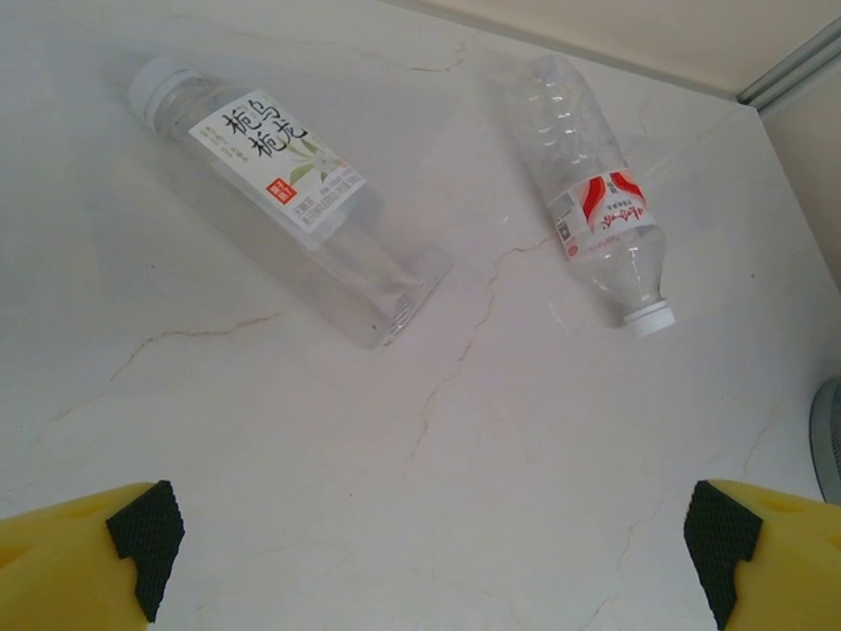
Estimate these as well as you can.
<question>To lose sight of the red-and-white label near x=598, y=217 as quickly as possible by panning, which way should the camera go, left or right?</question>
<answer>left</answer>
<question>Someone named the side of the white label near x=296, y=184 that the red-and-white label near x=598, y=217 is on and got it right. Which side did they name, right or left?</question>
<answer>right</answer>
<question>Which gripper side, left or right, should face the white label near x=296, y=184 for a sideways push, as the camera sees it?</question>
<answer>left</answer>
